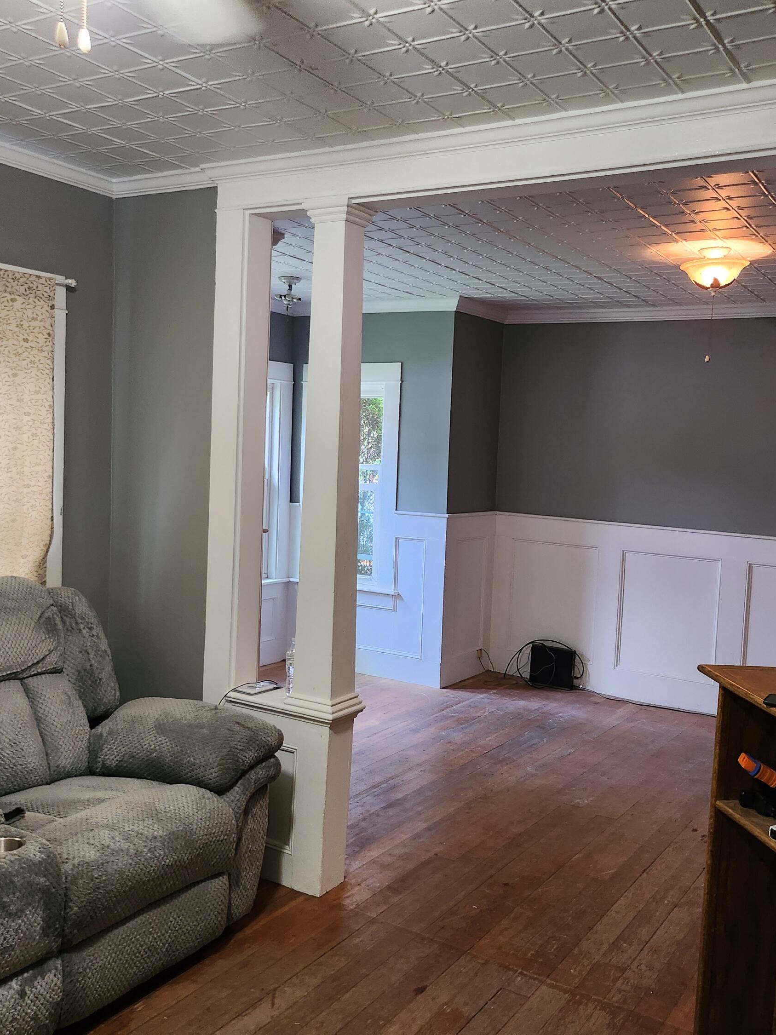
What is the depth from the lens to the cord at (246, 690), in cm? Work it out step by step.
Edge pixels: (218, 701), (279, 683)
Physical span parallel to the image plane ≈ 22.8 cm
Span in pixels = √((279 − 218)² + (701 − 683)²) = 64 px
Focal length ≈ 960 px
Distance from the camera = focal length × physical span ÷ span in pixels = 960 × 22.8 ÷ 64 = 342.0 cm
